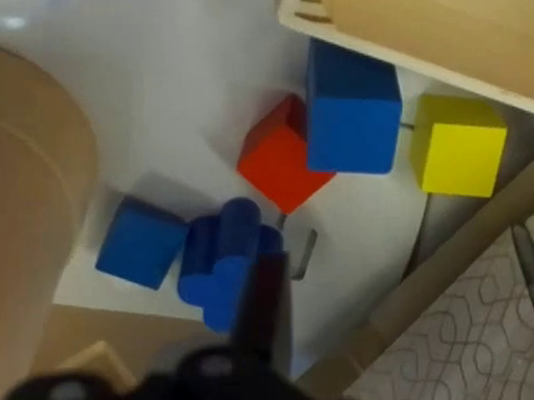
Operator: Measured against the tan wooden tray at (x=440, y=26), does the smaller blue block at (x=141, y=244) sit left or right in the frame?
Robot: Left.
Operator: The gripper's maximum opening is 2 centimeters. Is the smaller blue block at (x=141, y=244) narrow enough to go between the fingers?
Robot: Nope.
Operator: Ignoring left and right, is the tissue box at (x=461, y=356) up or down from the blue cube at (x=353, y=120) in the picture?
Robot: Down.
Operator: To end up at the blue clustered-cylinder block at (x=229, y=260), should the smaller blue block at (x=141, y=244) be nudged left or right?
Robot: Right.
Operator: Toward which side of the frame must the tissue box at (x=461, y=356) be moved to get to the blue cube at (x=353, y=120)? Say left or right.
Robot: Left.
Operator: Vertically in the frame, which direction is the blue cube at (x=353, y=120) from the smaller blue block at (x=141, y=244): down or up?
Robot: Up.
